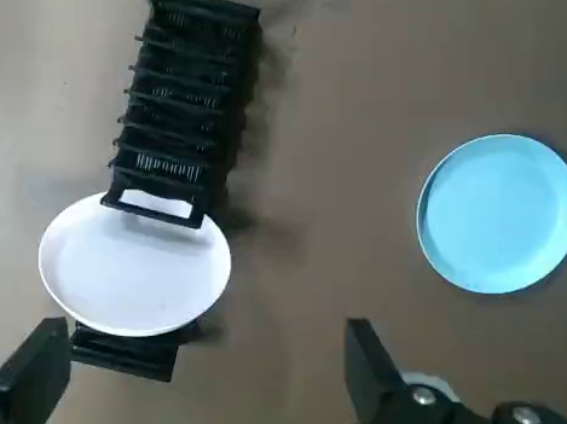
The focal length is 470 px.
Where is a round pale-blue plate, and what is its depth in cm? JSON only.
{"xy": [498, 204], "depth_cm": 53.8}
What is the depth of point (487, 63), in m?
0.519
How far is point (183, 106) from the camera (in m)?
0.484
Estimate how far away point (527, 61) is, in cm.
51.8
